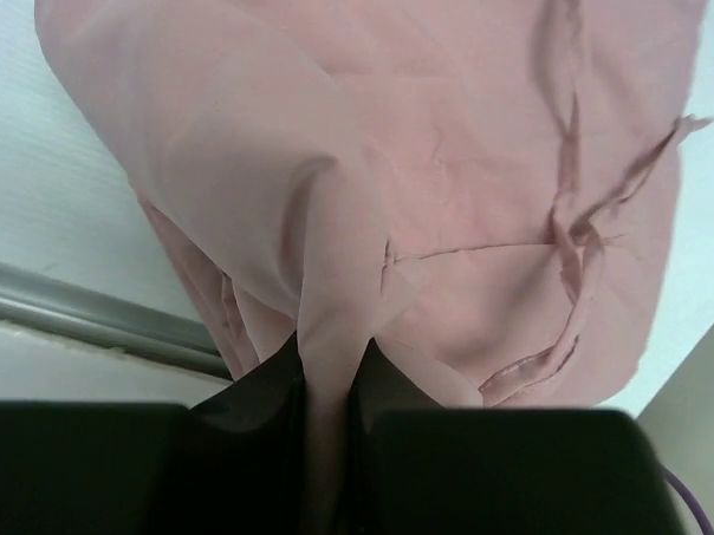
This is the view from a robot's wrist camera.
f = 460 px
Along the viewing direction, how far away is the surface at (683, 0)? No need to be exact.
Roughly 28 cm
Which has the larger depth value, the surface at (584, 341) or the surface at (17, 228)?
The surface at (584, 341)
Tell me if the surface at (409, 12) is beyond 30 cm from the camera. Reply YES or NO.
NO
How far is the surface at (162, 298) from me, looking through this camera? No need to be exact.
Roughly 26 cm
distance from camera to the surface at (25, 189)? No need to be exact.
Roughly 22 cm
